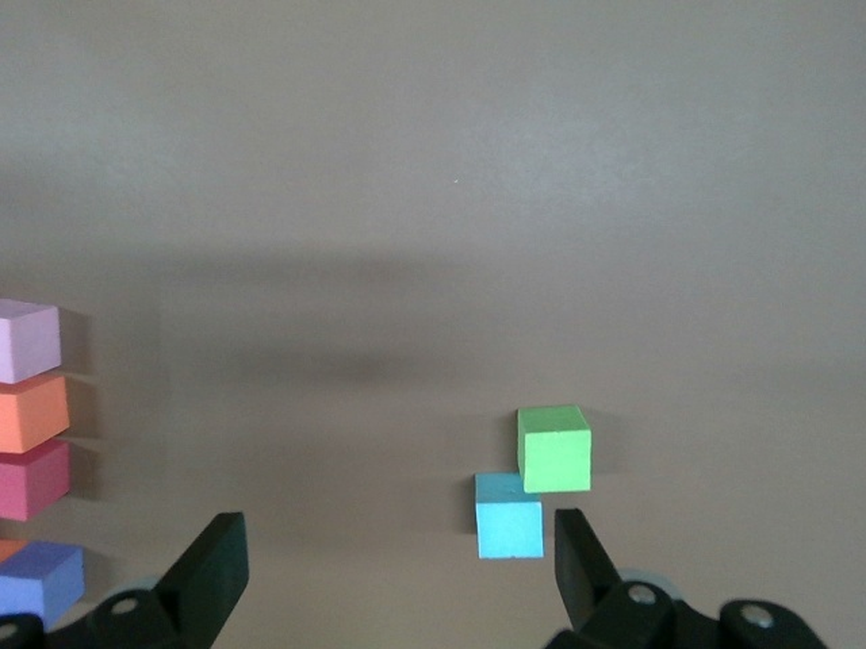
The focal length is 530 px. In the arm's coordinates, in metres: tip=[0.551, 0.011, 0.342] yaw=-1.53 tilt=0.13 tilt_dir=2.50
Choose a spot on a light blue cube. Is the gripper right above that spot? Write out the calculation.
Light blue cube: at (509, 519)
Going straight down, the gripper lands at: (450, 311)
Error right in the image ≈ 0.056 m
Error up in the image ≈ -0.189 m
Image right, in the arm's axes = (cos(yaw), sin(yaw)) = (cos(-1.53), sin(-1.53)) = (0.041, -0.999)
Image up, in the arm's axes = (-sin(yaw), cos(yaw)) = (0.999, 0.041)
Move = error right * image right + error up * image up = 0.056 * (0.041, -0.999) + (-0.189) * (0.999, 0.041) = (-0.187, -0.064) m
New position = tip + move = (0.551, 0.011) + (-0.187, -0.064) = (0.364, -0.053) m
Distance to move = sqrt((-0.187)^2 + (-0.064)^2) = 0.198 m
Lined up (within 0.02 m)? 0.198 >= 0.02, so no
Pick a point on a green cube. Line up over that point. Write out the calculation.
Green cube: at (555, 436)
Going straight down, the gripper lands at: (450, 311)
Error right in the image ≈ 0.096 m
Error up in the image ≈ -0.104 m
Image right, in the arm's axes = (cos(yaw), sin(yaw)) = (cos(-1.53), sin(-1.53)) = (0.041, -0.999)
Image up, in the arm's axes = (-sin(yaw), cos(yaw)) = (0.999, 0.041)
Move = error right * image right + error up * image up = 0.096 * (0.041, -0.999) + (-0.104) * (0.999, 0.041) = (-0.100, -0.100) m
New position = tip + move = (0.551, 0.011) + (-0.100, -0.100) = (0.451, -0.089) m
Distance to move = sqrt((-0.100)^2 + (-0.100)^2) = 0.141 m
Already lined up (within 0.02 m)? 0.141 >= 0.02, so no
